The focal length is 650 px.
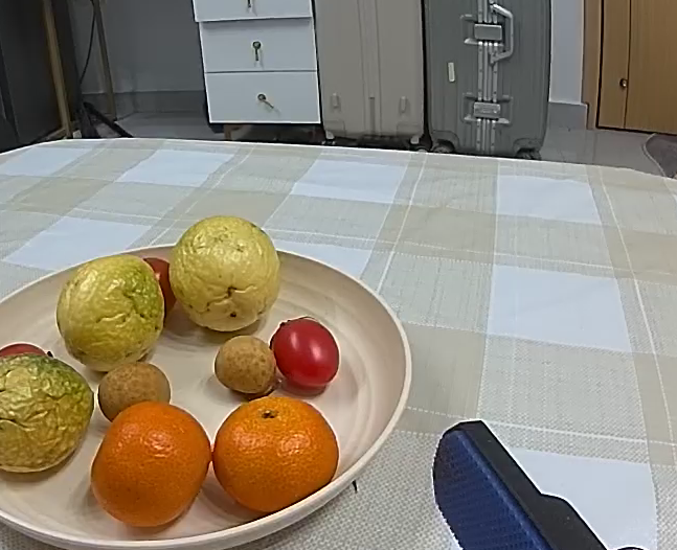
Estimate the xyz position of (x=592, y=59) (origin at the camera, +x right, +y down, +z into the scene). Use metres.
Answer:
(1.276, -0.991, 2.812)

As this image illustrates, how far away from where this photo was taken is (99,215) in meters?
0.468

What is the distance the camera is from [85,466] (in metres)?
0.239

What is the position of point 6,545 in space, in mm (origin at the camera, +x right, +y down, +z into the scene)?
(-119, 105, 204)

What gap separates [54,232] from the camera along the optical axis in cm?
44.3

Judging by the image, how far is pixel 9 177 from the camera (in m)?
0.552

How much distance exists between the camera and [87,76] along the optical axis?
297.0 centimetres

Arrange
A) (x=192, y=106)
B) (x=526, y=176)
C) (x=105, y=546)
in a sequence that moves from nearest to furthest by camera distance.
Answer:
(x=105, y=546), (x=526, y=176), (x=192, y=106)

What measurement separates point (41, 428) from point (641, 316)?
320mm

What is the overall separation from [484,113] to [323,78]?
679 mm

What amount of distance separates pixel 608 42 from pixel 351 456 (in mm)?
3072

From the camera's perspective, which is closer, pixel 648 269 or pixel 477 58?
pixel 648 269

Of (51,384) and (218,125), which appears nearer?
(51,384)

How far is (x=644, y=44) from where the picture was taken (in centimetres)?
274.3

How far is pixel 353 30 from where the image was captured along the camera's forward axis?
2.456 m

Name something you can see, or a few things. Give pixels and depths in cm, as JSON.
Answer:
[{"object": "checked table", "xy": [610, 365], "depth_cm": 31.1}, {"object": "cream plate", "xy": [380, 354], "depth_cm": 29.4}]

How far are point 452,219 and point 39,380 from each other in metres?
0.315

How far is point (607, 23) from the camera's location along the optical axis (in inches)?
107.11
